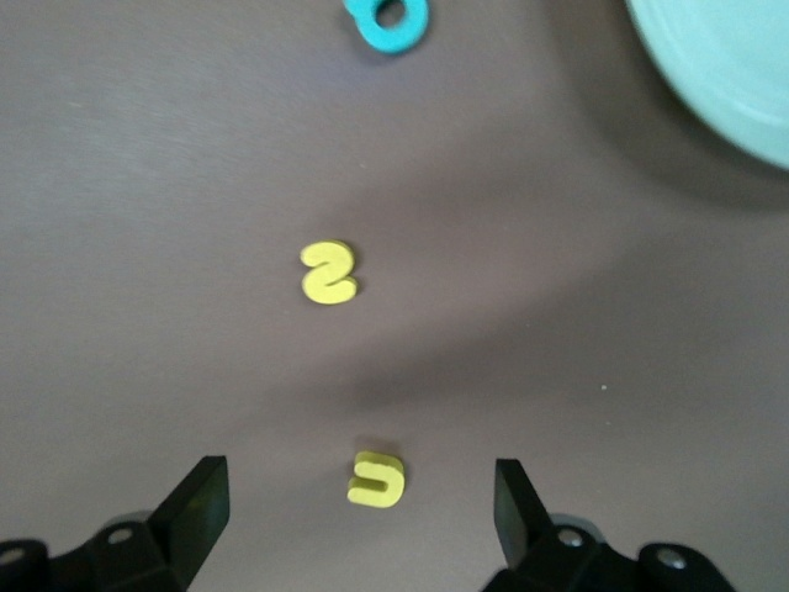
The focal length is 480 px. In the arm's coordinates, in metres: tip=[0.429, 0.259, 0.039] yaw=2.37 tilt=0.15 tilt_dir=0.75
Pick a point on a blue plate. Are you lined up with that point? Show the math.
Blue plate: at (719, 49)
Where the gripper would land: (372, 404)
Offset right in the image: about 0.126 m
Offset up in the image: about 0.139 m
Image right, in the arm's axes = (cos(yaw), sin(yaw)) = (cos(2.37), sin(2.37)) = (-0.717, 0.697)
Image up, in the arm's axes = (-sin(yaw), cos(yaw)) = (-0.697, -0.717)
Move = offset right * image right + offset up * image up = 0.126 * (-0.717, 0.697) + 0.139 * (-0.697, -0.717) = (-0.187, -0.012) m
New position = tip + move = (0.429, 0.259) + (-0.187, -0.012) = (0.242, 0.247) m
Length of the move = sqrt((-0.187)^2 + (-0.012)^2) = 0.187 m
Lined up (within 0.02 m)? 0.187 >= 0.02, so no
